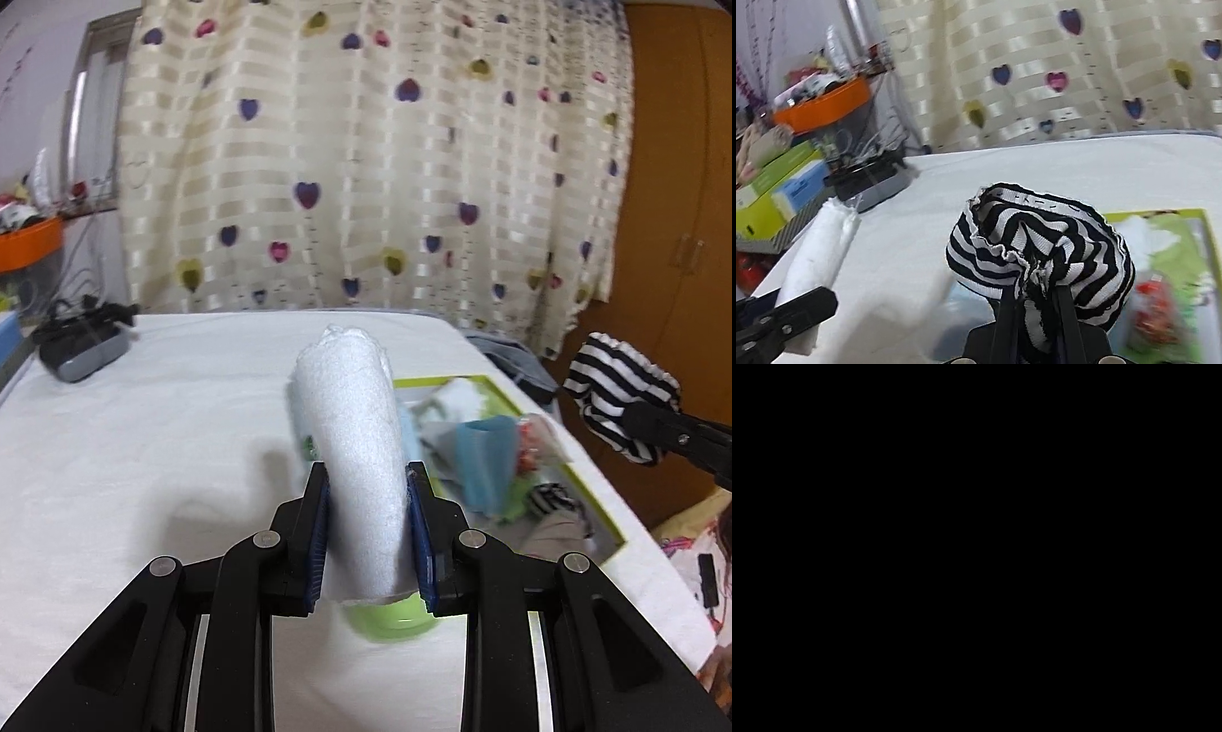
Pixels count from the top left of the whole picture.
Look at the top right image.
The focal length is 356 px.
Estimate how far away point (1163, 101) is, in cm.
72.9
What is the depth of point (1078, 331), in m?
0.092
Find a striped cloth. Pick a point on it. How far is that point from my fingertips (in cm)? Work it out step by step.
Where the fingertips would meet: pixel (1034, 305), depth ≈ 12.9 cm
Striped cloth: pixel (1038, 254), depth ≈ 12.1 cm
Forward = object depth - fingertip depth = 12.1 - 12.9 = -0.8 cm
Right of the fingertips ≈ 0.1 cm
Down from the fingertips ≈ -2.0 cm
Distance = sqrt(forward^2 + right^2 + down^2) = sqrt((-0.8)^2 + 0.1^2 + (-2.0)^2) = 2.2 cm
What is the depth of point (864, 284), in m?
0.429
